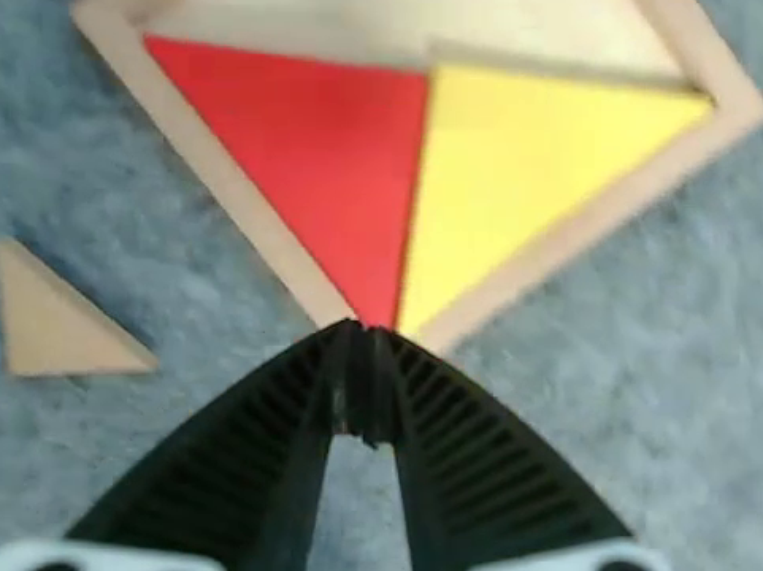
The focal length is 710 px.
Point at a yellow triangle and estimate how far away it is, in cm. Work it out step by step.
Location: (521, 146)
Endpoints: (444, 65), (557, 219)
Apparent span = √((557 - 444)² + (219 - 65)²) = 191 px
Physical span ≈ 4.6 cm
Depth = focal length × physical span / apparent span = 710 × 4.6 / 191 = 17.1 cm
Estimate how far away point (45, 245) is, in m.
0.179
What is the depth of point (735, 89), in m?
0.174
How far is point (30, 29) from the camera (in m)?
0.174
